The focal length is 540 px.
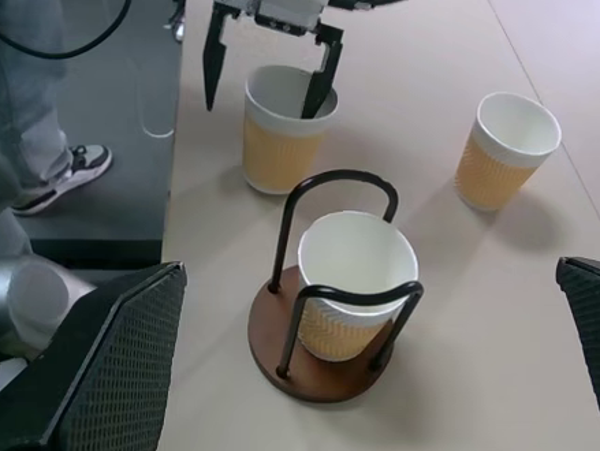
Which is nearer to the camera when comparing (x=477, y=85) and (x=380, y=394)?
(x=380, y=394)

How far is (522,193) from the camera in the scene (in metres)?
0.51

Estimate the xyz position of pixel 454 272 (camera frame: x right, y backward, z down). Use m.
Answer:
(0.128, -0.443, 0.039)

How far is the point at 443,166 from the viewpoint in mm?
513

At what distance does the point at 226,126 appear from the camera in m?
0.50

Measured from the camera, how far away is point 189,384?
35.8cm

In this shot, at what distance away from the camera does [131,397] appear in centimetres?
7.7

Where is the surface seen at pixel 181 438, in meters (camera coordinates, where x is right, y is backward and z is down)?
(-0.073, -0.338, 0.132)

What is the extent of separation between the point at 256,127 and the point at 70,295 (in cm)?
27.3

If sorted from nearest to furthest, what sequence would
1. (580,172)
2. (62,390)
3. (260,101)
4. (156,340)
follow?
1. (62,390)
2. (156,340)
3. (260,101)
4. (580,172)

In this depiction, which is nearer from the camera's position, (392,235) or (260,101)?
(392,235)

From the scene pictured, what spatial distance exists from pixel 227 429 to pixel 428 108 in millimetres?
377

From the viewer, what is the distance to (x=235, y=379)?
36.5 cm

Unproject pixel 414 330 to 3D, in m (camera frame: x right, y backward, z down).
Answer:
(0.086, -0.406, 0.079)

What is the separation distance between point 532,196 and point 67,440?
51.5cm

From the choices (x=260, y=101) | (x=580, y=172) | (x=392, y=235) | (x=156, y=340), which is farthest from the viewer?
(x=580, y=172)

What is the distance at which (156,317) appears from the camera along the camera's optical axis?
0.09 m

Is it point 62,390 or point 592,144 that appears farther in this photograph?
point 592,144

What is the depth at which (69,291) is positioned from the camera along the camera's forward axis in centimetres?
53.9

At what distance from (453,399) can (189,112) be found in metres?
0.33

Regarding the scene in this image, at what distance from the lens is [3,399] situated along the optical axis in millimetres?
64

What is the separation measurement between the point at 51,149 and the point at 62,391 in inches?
44.97

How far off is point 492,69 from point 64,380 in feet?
2.12
